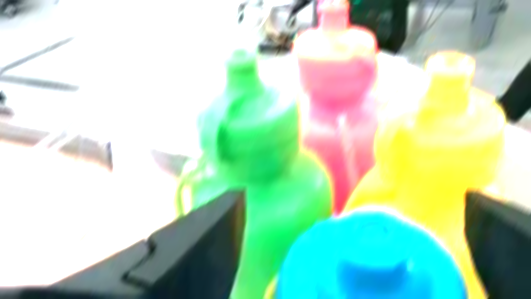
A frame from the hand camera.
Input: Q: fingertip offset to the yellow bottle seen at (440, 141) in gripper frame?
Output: Right by 3.3 centimetres / up by 0.3 centimetres / forward by 3.9 centimetres.
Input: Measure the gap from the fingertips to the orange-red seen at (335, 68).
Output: 10.8 centimetres.
